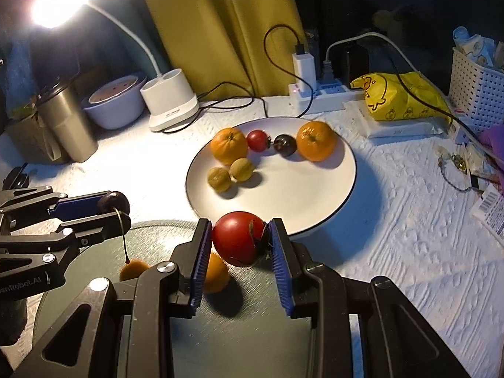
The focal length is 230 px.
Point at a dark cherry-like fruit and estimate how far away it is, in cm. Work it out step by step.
Location: (285, 144)
Opposite edges: (277, 136), (293, 153)
Span in the image = sqrt((293 - 277)^2 + (153 - 136)^2) = 23 px
Real span ≈ 2.7 cm
Depth = focal length * real span / span in the image = 230 * 2.7 / 23 = 27.0 cm
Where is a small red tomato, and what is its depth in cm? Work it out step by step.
Location: (257, 140)
Opposite edges: (254, 129), (262, 152)
Span in the image = sqrt((262 - 254)^2 + (152 - 129)^2) = 24 px
Real span ≈ 2.9 cm
Depth = focal length * real span / span in the image = 230 * 2.9 / 24 = 27.8 cm
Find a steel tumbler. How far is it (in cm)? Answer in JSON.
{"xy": [66, 122], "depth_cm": 31.6}
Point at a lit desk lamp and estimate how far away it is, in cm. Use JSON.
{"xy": [169, 108], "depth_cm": 41.6}
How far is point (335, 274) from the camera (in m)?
0.071
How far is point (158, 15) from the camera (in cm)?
32.9
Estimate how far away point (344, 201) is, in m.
0.172
